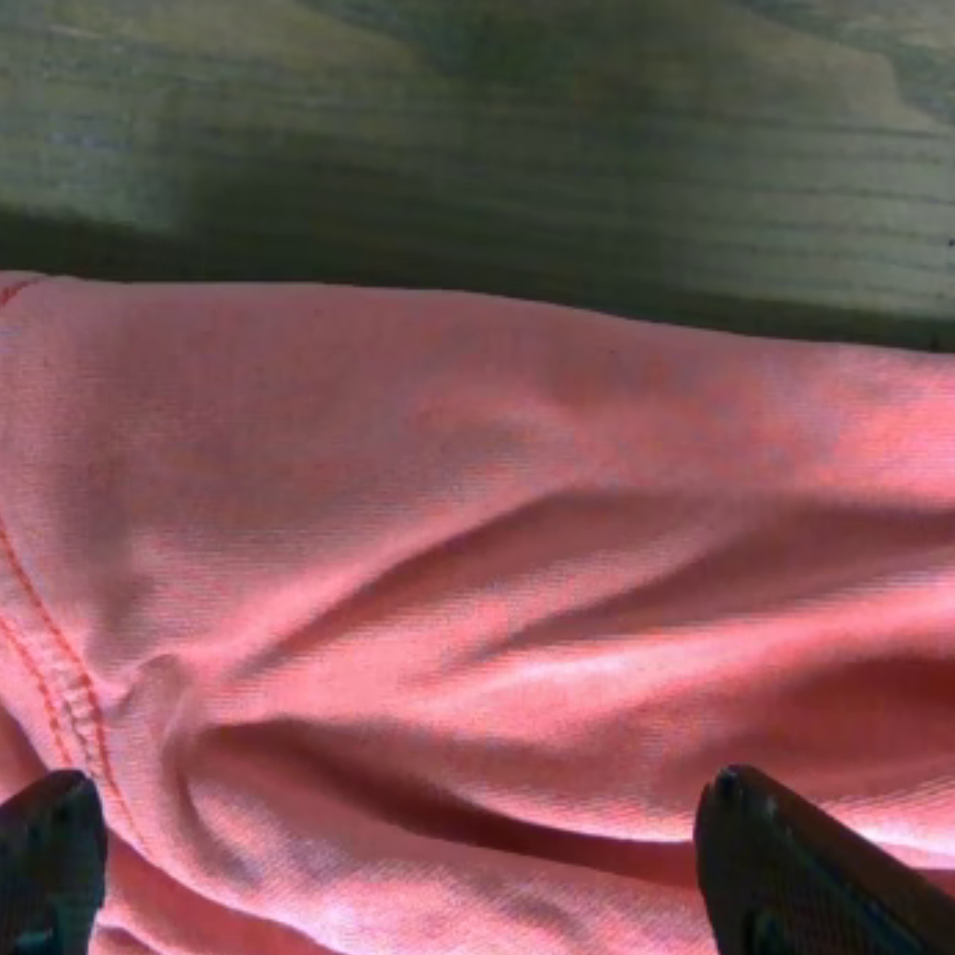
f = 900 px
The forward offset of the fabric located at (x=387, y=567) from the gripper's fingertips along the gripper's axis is 5.0 cm.
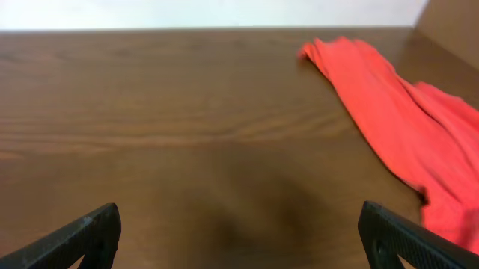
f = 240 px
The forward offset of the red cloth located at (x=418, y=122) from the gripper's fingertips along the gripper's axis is 25.3 cm.
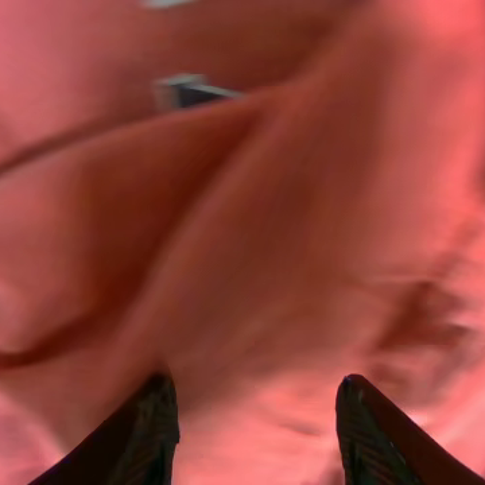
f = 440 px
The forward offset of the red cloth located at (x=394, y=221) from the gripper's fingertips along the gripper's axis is 3.5 cm.
